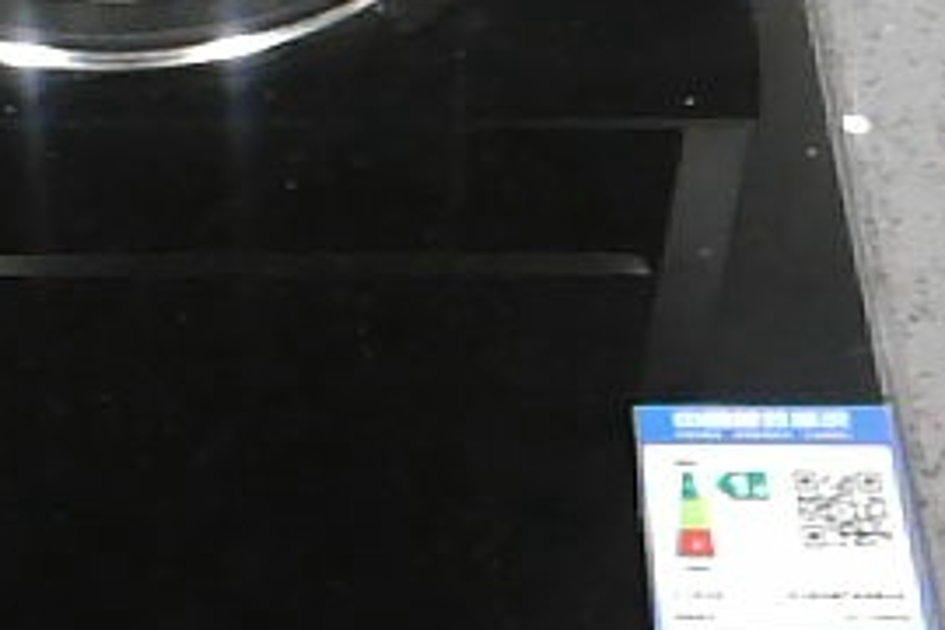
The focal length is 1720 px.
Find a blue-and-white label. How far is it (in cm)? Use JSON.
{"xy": [796, 582], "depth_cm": 28.7}
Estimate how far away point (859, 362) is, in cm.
31.4
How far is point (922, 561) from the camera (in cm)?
28.9
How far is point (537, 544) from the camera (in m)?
0.29
